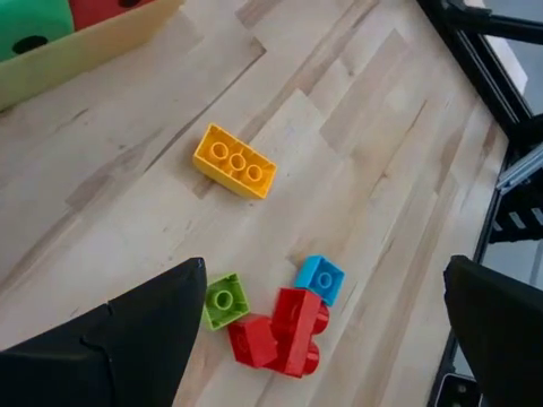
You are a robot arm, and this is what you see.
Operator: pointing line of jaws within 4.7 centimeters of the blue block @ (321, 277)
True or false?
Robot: False.
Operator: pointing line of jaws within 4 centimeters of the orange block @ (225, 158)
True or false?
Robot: False.
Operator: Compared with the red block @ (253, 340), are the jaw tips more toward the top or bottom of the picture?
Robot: Top.
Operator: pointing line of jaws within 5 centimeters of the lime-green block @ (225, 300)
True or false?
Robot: False.
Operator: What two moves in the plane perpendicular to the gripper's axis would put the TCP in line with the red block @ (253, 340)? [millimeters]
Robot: Left 36 millimeters / down 119 millimeters.
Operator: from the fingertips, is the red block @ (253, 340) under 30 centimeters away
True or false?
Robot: True.
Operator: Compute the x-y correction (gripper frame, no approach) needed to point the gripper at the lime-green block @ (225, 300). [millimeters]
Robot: Left 57 millimeters / down 96 millimeters.
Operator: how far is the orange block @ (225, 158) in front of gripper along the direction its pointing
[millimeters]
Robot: Around 178 millimeters.
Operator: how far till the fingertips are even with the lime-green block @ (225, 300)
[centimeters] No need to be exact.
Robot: Around 13 centimeters.
